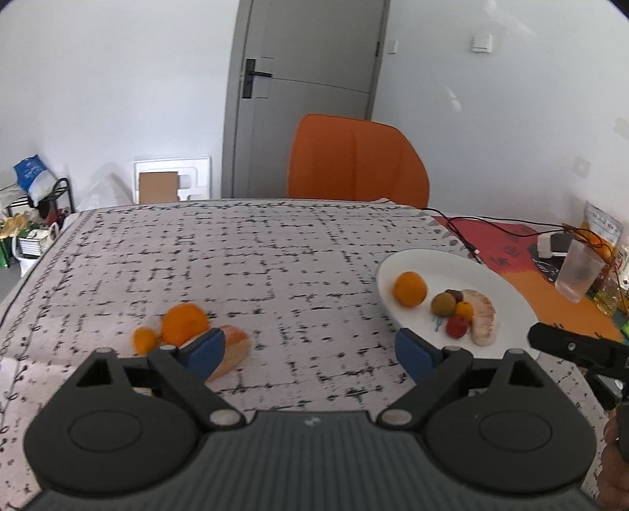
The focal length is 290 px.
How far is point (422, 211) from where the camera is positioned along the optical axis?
1.920 feet

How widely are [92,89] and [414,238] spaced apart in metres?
1.779

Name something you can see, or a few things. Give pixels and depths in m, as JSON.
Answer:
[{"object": "white plate", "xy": [433, 263], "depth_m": 0.353}, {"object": "pomelo wedge", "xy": [234, 353], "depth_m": 0.212}, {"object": "orange chair", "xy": [355, 159], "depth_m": 0.829}]

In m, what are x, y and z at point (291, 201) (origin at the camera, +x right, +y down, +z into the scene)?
(-0.039, -0.114, 0.534)

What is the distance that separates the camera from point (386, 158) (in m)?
0.844

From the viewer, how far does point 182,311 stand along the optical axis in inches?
8.43

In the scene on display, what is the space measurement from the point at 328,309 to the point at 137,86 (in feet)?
5.403

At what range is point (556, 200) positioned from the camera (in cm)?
64.6

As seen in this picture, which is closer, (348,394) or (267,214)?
(348,394)

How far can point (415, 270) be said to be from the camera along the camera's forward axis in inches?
13.46

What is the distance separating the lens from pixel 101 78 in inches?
41.39

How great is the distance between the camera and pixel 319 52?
1359 millimetres

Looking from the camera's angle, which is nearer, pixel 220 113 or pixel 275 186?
pixel 220 113

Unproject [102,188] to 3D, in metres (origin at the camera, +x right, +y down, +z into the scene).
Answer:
(-1.129, -0.400, 1.240)

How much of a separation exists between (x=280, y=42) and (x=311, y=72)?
25.8cm

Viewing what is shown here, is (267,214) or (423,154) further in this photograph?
(423,154)

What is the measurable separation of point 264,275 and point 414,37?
155.9 centimetres

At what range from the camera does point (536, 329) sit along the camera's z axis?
0.163 meters
